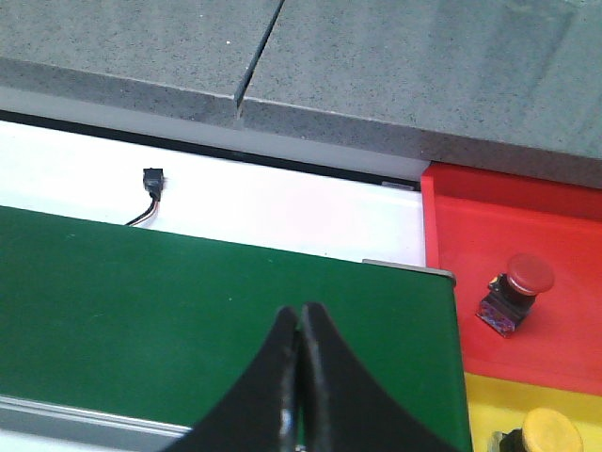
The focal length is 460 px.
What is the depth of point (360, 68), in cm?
54.9
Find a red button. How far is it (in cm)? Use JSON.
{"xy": [530, 273], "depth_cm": 38.4}
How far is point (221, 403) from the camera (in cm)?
7.2
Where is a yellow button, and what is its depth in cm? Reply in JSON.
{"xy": [548, 432], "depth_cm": 29.9}
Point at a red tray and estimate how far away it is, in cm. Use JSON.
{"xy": [485, 217], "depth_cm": 53.2}
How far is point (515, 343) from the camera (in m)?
0.424
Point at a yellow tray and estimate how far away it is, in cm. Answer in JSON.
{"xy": [500, 404], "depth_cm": 38.0}
